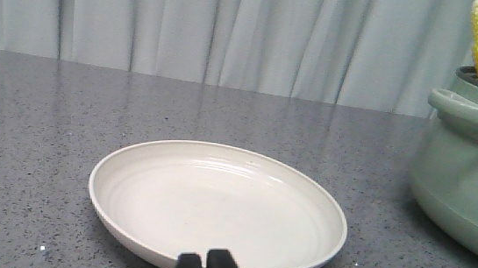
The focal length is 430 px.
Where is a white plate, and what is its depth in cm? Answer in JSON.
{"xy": [211, 202], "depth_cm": 36.2}
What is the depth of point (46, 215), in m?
0.320
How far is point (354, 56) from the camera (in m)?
0.748
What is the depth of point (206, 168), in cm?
40.9
